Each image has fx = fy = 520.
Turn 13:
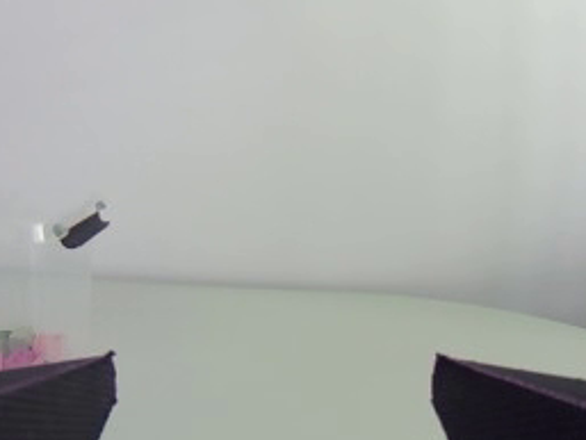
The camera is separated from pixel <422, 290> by 833 millimeters.
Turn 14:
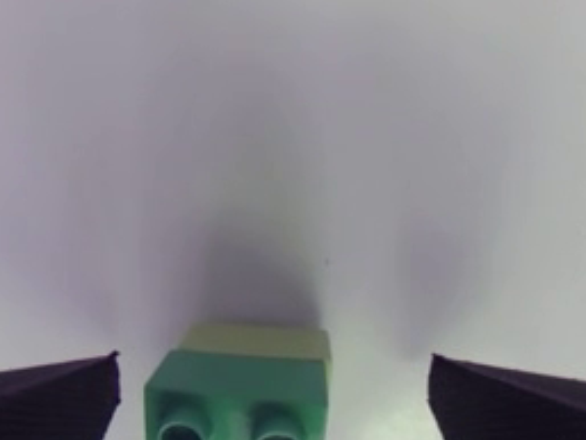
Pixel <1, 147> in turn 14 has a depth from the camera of 122 millimeters.
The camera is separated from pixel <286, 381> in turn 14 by 90 millimeters.
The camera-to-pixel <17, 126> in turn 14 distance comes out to 121 millimeters.
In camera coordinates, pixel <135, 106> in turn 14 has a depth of 120 millimeters.
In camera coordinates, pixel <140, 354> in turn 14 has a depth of 126 millimeters.
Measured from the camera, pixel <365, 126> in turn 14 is 119 millimeters away.
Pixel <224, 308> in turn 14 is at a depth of 125 millimeters.
